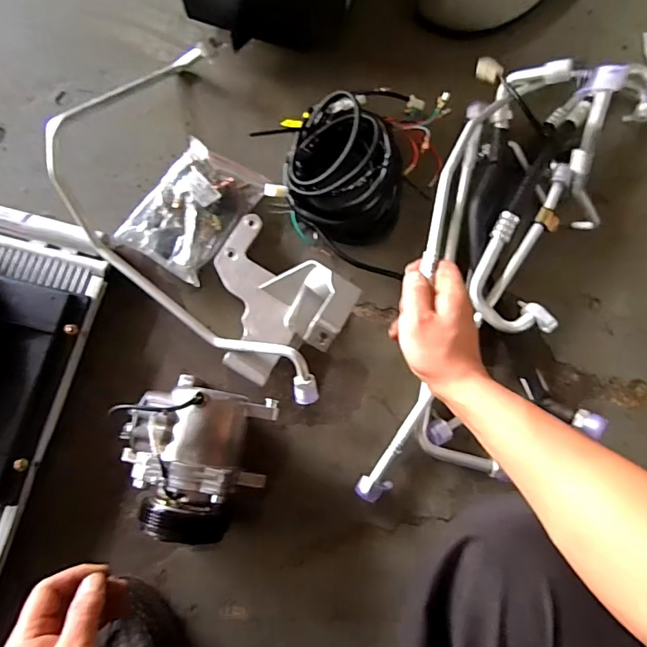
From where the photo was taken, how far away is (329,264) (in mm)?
634

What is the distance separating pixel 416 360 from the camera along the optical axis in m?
0.41

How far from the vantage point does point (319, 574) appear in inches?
22.44

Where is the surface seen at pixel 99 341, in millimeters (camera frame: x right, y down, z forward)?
(-290, 23, 604)

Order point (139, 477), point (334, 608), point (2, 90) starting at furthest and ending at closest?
point (2, 90), point (334, 608), point (139, 477)

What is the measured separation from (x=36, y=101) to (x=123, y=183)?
0.17 meters

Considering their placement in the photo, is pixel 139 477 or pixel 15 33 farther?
pixel 15 33

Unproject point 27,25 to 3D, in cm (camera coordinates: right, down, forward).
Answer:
(-41.4, -41.6, 65.2)

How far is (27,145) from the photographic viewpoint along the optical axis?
2.076ft

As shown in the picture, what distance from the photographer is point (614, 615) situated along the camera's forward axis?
0.30 m

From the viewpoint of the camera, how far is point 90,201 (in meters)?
0.58

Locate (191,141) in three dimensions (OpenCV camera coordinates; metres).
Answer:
(-0.179, -0.247, 0.634)

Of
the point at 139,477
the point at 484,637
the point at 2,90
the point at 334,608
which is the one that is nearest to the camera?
the point at 484,637

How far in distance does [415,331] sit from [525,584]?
0.20m

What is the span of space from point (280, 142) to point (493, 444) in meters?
0.51

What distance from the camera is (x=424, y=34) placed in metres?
0.68

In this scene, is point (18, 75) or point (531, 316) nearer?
point (531, 316)

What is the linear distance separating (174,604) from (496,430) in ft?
1.46

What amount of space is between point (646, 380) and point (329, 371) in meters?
0.42

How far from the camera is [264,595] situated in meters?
0.56

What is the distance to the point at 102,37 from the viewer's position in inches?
26.16

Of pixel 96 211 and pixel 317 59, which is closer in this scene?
pixel 96 211

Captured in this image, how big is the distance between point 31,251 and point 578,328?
0.73 metres
